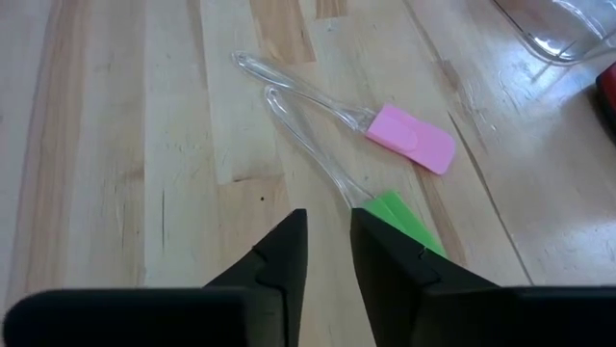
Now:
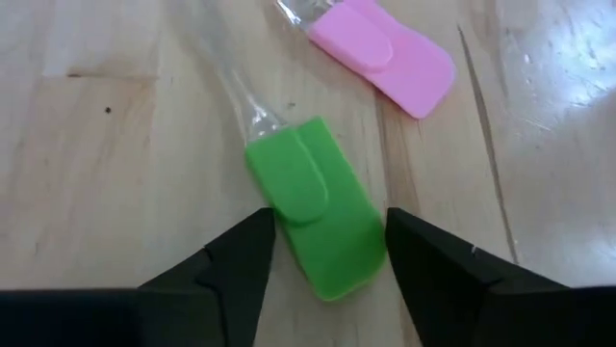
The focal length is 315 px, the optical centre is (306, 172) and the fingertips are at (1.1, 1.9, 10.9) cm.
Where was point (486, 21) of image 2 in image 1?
[463, 107]
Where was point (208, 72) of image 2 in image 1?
[314, 164]
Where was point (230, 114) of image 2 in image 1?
[337, 189]
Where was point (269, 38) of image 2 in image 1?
[341, 139]
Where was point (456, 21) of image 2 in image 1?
[446, 110]
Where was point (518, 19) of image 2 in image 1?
[482, 103]
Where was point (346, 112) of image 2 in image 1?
[398, 177]
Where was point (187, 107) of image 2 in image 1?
[309, 189]
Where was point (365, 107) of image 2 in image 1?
[408, 172]
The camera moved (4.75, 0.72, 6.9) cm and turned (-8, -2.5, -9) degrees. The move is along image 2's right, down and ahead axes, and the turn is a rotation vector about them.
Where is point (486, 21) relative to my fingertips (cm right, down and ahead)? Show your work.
Same point in image 1: (463, 107)
Lens distortion: small
Corrected for the turn = (463, 107) rotated by (8, 2.5, 9) degrees = (499, 86)
Parallax in y = 86 - 21 = 65 px
Pixels from centre = 86 - 172 = -86 px
Depth = (focal length * move down - pixels from centre * move ahead) / parallax = (315 * 0.72 - (-86) * 6.9) / 65 = (226.8 - (-593.4)) / 65 = 820.2 / 65 = 12.6 cm
Right of the camera = (x - centre x) * depth / focal length = (486 - 306) * 12.6 / 315 = 7.2 cm
Down from the camera = (y - centre y) * depth / focal length = (21 - 172) * 12.6 / 315 = -6.0 cm
From the fingertips = (right, down, depth) - fingertips = (7.2, -6.0, 12.6) - (1.1, 1.9, 10.9) = (6.1, -7.9, 1.7) cm
Between the fingers? no
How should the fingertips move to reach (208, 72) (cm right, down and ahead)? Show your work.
Same point in image 1: (314, 164)
Lens distortion: small
Corrected for the turn = (314, 164) rotated by (8, 2.5, 9) degrees = (333, 122)
Parallax in x = 333 - 208 = 125 px
Pixels from centre = 333 - 306 = 27 px
Depth = (focal length * move right - pixels from centre * move ahead) / parallax = (315 * 4.75 - 27 * 6.9) / 125 = (1496.25 - 186.3) / 125 = 1309.95 / 125 = 10.5 cm
Right of the camera = (x - centre x) * depth / focal length = (208 - 306) * 10.5 / 315 = -3.3 cm
Down from the camera = (y - centre y) * depth / focal length = (72 - 172) * 10.5 / 315 = -3.3 cm
From the fingertips = (right, down, depth) - fingertips = (-3.3, -3.3, 10.5) - (1.1, 1.9, 10.9) = (-4.4, -5.2, -0.4) cm
Between the fingers? no
